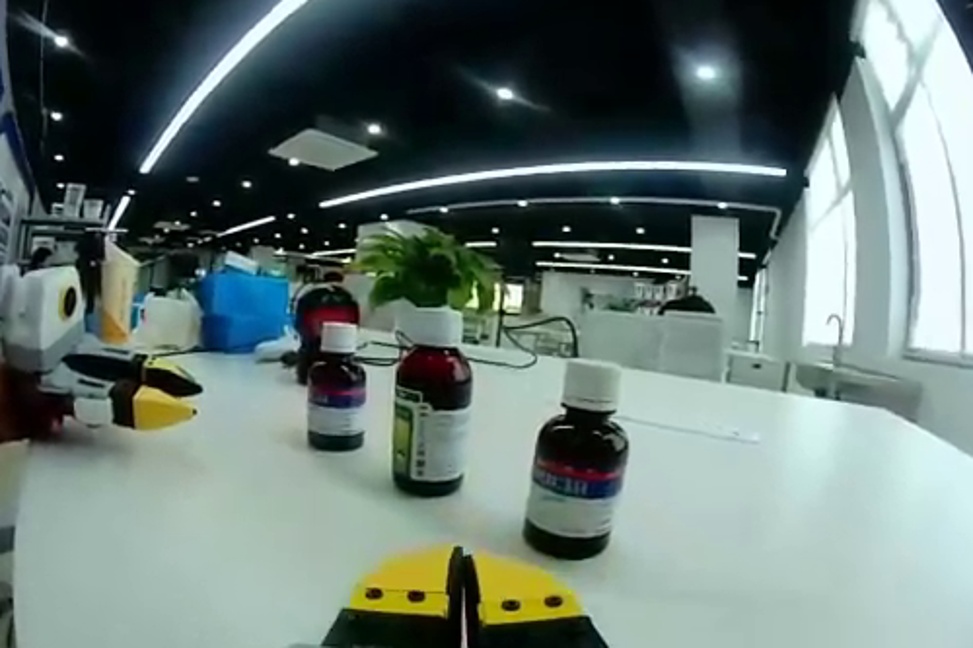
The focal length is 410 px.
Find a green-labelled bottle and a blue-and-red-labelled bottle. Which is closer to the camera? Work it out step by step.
Green-labelled bottle: at (431, 403), depth ≈ 23.7 cm
Blue-and-red-labelled bottle: at (576, 462), depth ≈ 18.6 cm
Comparison: 18.6 < 23.7
Answer: blue-and-red-labelled bottle
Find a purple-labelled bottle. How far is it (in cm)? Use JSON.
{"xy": [337, 390], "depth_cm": 30.2}
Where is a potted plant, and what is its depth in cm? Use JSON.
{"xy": [421, 267], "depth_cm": 95.2}
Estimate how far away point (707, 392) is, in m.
0.75
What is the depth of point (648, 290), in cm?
506.3
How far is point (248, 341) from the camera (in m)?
0.71
